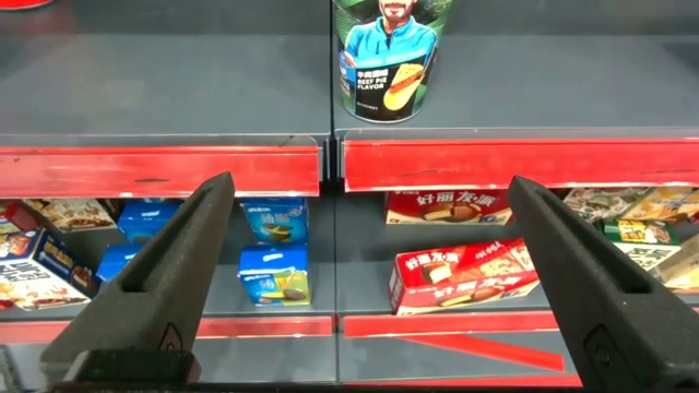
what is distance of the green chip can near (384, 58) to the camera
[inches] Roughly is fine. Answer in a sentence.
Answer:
From where the picture was taken, the green chip can near (384, 58) is about 9 inches away.
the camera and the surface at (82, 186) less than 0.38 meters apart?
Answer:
Yes
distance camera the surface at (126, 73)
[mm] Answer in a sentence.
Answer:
The camera sees the surface at (126, 73) at a depth of 306 millimeters.
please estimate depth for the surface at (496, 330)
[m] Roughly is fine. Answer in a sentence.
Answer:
The camera sees the surface at (496, 330) at a depth of 0.55 meters.
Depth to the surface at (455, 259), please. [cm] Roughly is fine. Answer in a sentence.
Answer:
The surface at (455, 259) appears at a camera distance of 50 centimeters.
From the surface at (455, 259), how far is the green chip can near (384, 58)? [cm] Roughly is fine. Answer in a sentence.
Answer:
The green chip can near (384, 58) lies at a distance from the surface at (455, 259) of about 35 centimeters.
